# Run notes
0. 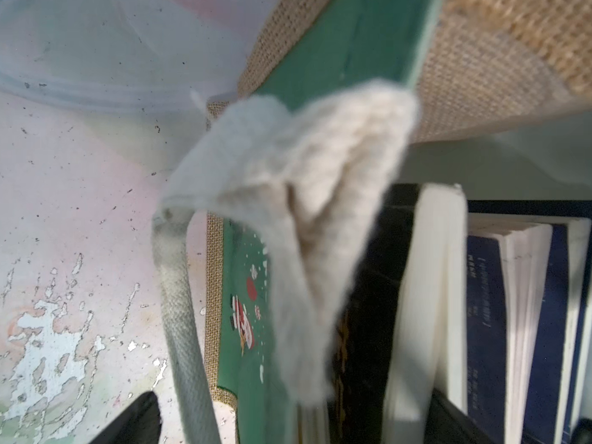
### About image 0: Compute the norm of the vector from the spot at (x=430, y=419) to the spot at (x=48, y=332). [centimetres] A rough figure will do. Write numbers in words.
Twenty-seven centimetres

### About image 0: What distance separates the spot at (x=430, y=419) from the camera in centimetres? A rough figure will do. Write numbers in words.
Eight centimetres

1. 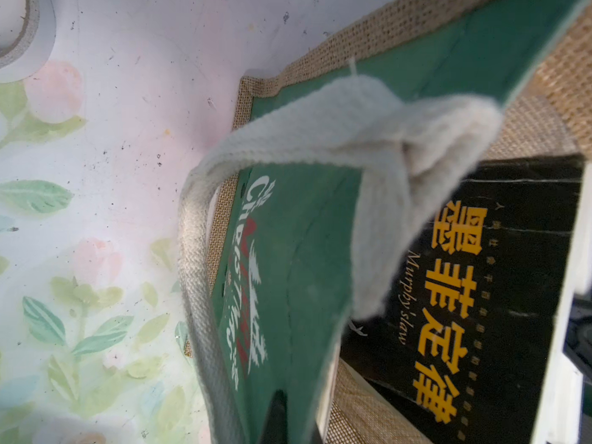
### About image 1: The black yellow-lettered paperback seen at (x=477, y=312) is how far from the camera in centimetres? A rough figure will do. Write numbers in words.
Seventeen centimetres

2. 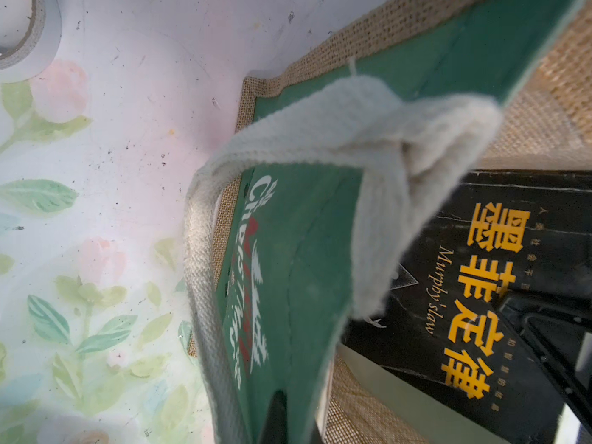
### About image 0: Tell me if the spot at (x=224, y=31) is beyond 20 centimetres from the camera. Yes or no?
Yes

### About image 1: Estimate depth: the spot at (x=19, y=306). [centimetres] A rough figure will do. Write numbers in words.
Twenty-three centimetres

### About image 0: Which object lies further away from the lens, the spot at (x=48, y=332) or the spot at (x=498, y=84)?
The spot at (x=48, y=332)

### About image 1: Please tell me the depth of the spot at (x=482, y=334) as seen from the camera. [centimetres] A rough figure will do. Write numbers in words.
Sixteen centimetres

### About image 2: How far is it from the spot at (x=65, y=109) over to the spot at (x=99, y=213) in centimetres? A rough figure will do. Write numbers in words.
Eight centimetres

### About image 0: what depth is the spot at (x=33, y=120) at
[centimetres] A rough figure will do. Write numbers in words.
Twenty centimetres

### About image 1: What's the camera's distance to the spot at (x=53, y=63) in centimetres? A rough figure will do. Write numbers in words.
Twenty-one centimetres

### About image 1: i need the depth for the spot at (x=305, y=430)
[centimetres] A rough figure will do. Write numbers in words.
Seven centimetres

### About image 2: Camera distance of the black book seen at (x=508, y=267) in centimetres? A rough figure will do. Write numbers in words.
Twenty centimetres

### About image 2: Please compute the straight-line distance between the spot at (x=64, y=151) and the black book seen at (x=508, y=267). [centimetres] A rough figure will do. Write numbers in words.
Thirty-four centimetres

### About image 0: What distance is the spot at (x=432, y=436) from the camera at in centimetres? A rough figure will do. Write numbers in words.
Eight centimetres

